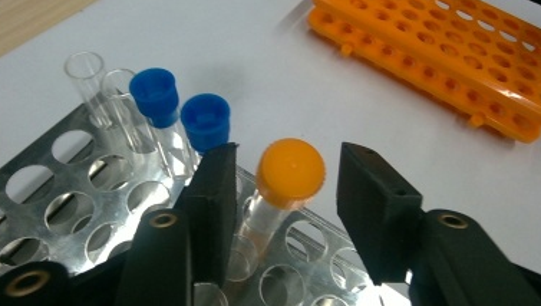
What's the depth to the surface at x=395, y=61, in inches?
Answer: 11.8 inches.
In this picture, how far from the camera is the surface at x=465, y=38, in inches?
Answer: 11.4 inches.
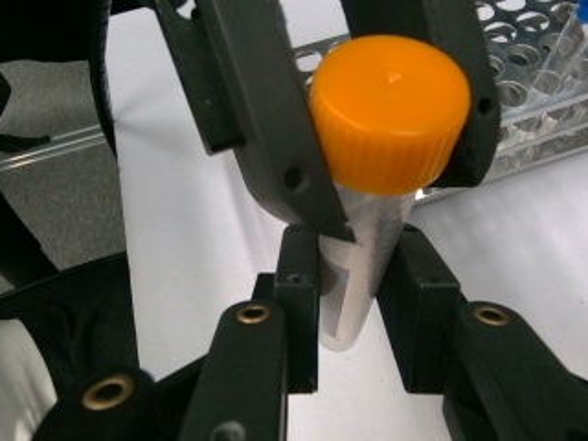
What's the depth to the surface at x=6, y=300, in inches?
Answer: 18.6 inches.
In this picture, how far from the camera is the surface at x=407, y=296, in inches?
Answer: 3.1 inches.
